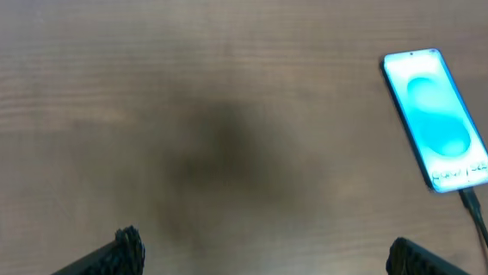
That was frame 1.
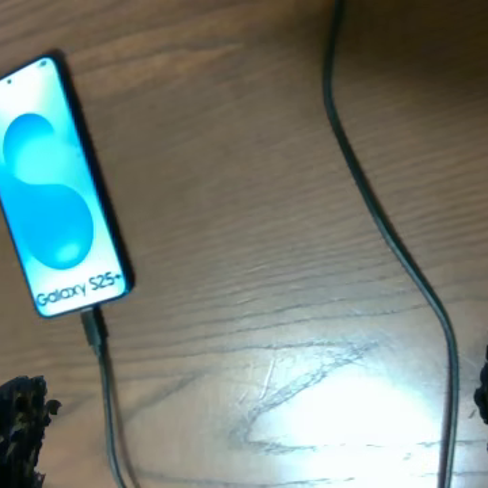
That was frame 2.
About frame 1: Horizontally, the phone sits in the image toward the right.
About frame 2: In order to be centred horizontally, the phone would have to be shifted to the right.
